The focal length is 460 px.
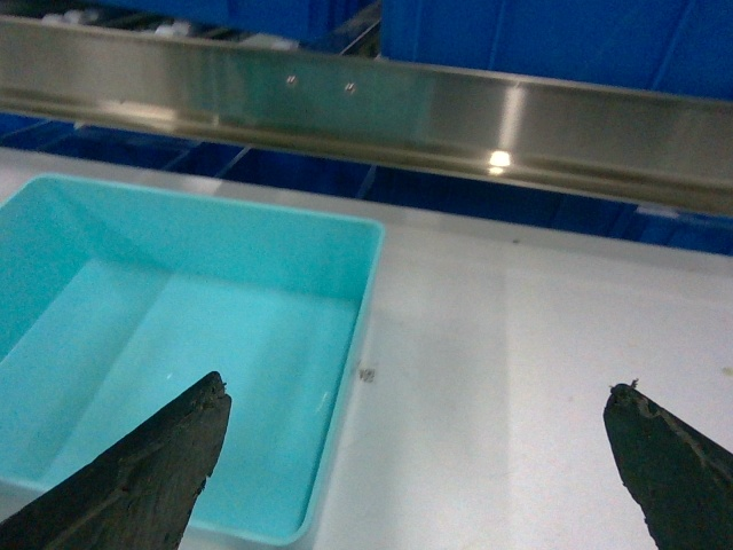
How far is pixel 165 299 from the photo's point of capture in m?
0.44

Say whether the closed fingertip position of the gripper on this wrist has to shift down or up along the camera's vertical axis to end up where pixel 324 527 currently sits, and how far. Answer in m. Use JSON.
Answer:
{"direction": "down", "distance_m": 0.144}

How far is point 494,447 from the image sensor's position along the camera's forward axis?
1.176 feet

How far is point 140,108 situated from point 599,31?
448mm

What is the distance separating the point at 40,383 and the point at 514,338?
0.41 metres

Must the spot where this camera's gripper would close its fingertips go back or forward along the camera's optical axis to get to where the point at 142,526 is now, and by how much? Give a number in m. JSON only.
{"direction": "back", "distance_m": 0.031}

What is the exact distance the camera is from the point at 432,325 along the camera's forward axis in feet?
1.42

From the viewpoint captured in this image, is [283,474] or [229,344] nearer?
[283,474]

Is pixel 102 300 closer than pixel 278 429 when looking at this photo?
No

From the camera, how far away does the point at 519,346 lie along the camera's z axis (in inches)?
16.67

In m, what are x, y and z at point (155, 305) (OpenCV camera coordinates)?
(-0.209, 0.019, 0.435)

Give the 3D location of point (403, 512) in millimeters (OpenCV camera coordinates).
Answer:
(20, 161, 324)

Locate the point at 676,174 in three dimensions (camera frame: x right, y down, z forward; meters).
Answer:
(0.280, -0.103, 0.425)

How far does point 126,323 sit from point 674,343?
0.51 metres

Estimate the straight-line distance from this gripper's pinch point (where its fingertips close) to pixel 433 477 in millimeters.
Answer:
271

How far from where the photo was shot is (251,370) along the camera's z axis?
392mm

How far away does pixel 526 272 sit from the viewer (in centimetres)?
48.6

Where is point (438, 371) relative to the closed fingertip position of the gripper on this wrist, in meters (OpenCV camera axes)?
(0.046, 0.053, 0.299)

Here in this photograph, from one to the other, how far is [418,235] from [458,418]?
21.7 cm

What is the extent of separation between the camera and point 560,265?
0.50 metres

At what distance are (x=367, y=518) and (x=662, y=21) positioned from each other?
438 mm

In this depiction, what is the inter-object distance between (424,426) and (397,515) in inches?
2.75

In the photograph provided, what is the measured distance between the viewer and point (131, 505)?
6.7 centimetres

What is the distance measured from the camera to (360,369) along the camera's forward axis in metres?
0.40
